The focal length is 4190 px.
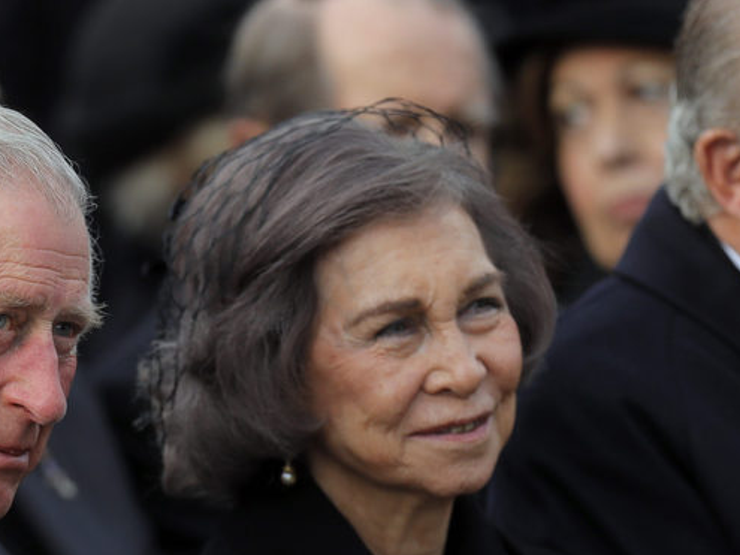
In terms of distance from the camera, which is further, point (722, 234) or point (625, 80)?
point (625, 80)

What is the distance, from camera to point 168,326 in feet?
23.5

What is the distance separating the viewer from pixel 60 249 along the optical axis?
18.5 ft

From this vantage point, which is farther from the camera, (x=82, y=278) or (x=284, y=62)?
(x=284, y=62)

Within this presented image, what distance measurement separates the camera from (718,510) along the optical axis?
739 cm

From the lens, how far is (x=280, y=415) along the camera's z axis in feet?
21.9

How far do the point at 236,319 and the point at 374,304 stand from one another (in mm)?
225

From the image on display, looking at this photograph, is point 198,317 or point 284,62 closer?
point 198,317

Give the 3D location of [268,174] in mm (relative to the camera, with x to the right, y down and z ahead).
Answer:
(-164, -167, 6780)

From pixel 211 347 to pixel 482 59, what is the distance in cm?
371

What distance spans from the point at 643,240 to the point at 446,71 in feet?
7.57

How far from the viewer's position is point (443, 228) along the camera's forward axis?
22.1 ft

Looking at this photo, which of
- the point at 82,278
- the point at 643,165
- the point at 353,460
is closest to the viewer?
the point at 82,278

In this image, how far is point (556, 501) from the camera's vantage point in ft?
25.1

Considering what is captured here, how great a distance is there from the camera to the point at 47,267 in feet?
18.4

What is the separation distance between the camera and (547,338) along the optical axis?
7223 mm

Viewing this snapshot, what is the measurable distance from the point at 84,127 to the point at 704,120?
13.9ft

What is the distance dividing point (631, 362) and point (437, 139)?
1.79 feet

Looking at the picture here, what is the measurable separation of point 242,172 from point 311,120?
0.23 meters

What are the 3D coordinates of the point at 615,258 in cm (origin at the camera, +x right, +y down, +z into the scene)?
(60, -5, 1035)

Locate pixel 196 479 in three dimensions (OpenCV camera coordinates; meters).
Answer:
(-0.29, 0.33, 6.90)

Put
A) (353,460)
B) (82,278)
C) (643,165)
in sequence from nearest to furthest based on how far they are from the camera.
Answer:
(82,278) → (353,460) → (643,165)

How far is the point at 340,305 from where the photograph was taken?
6.66 meters
